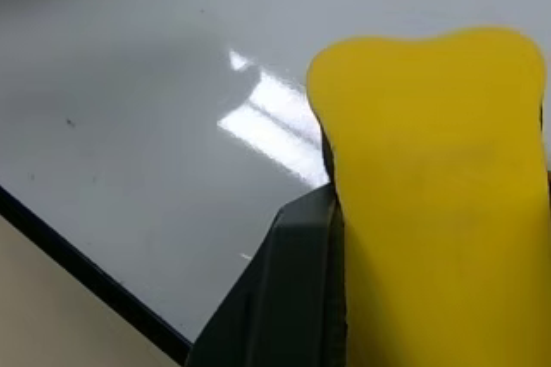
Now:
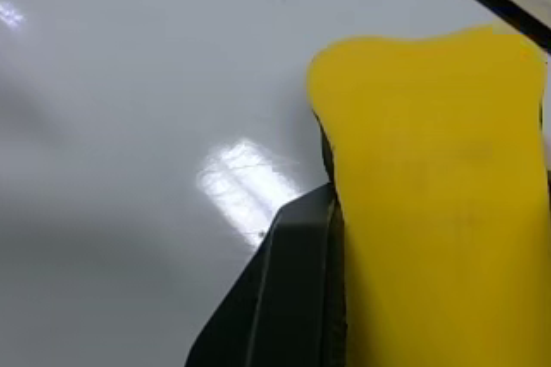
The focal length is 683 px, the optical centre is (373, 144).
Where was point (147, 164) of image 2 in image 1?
out of view
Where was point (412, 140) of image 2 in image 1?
moved
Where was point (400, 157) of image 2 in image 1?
moved
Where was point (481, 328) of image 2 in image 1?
moved
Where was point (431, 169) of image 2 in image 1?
moved
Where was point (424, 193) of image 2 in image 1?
moved
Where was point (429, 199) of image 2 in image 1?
moved
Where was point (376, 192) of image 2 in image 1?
moved
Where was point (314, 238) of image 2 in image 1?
on the gripper
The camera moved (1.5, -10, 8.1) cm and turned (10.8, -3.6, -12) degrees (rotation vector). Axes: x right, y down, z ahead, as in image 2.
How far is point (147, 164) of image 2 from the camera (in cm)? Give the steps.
Same point in image 1: out of view, so can't triangulate
Depth: about 13.5 cm
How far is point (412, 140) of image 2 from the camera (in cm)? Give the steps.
Same point in image 1: it moved, so can't triangulate
Depth: about 9.5 cm
